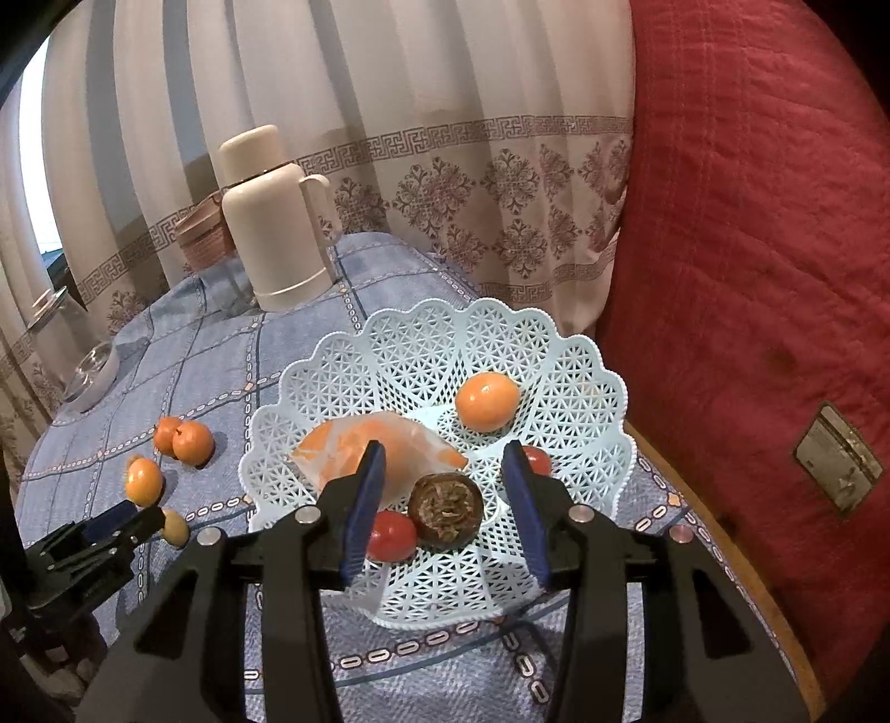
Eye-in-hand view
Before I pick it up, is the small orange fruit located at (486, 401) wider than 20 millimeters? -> yes
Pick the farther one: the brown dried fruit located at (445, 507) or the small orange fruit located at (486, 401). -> the small orange fruit
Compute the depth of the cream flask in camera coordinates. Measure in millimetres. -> 359 millimeters
